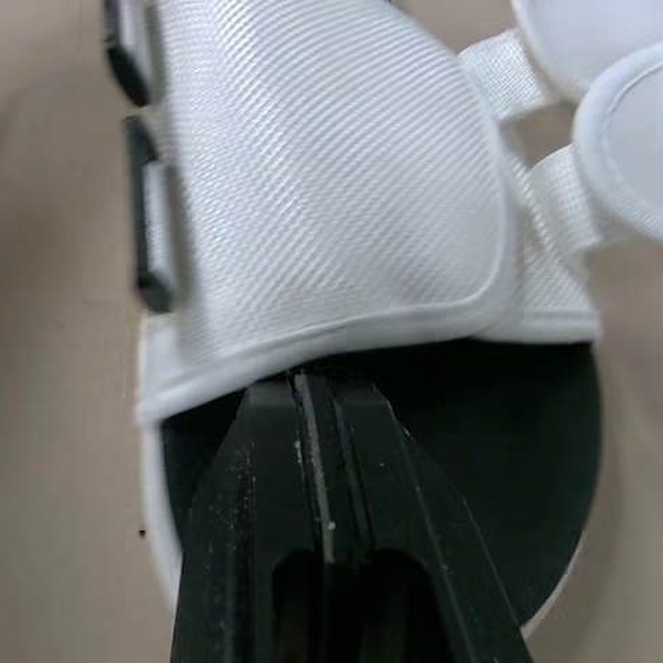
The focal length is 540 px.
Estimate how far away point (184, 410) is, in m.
0.091
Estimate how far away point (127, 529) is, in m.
0.099
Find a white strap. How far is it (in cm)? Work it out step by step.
Position in the image: (504, 76)
Opposite edges: (485, 40), (531, 112)
Span in the image = sqrt((531 - 485)^2 + (112 - 40)^2) = 85 px
Physical span ≈ 2.0 cm
Depth = focal length * physical span / span in the image = 540 * 2.0 / 85 = 12.7 cm
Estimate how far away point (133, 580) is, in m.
0.094
